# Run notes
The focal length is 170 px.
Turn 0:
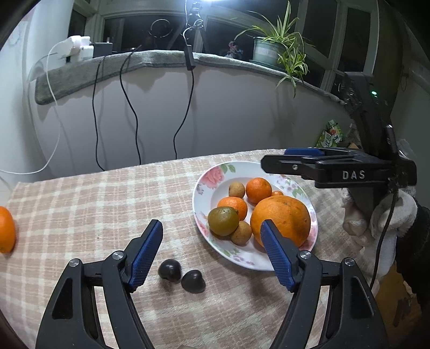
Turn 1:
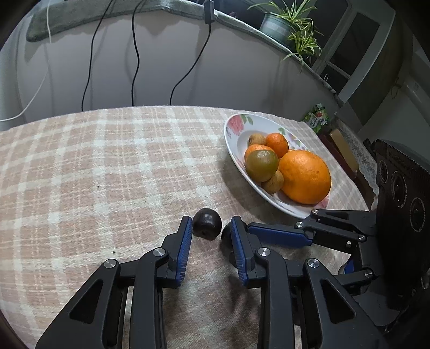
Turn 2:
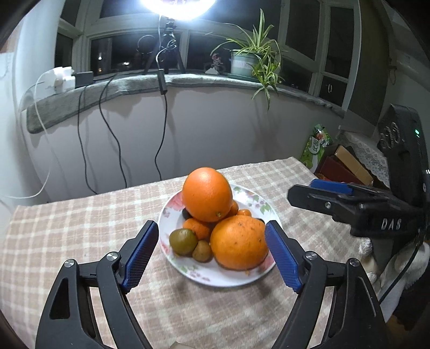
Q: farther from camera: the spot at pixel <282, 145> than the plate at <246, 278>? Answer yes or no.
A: yes
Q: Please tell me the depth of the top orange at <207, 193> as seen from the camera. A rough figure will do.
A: The top orange at <207, 193> sits about 8 in away.
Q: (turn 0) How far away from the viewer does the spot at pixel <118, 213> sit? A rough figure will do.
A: About 8 in from the camera.
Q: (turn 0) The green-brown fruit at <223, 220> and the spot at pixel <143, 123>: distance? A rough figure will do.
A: Roughly 14 in in a straight line.
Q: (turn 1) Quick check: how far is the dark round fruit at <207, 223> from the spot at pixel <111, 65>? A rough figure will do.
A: 15 in or so.
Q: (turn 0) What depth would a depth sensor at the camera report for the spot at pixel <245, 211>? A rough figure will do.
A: Approximately 8 in.
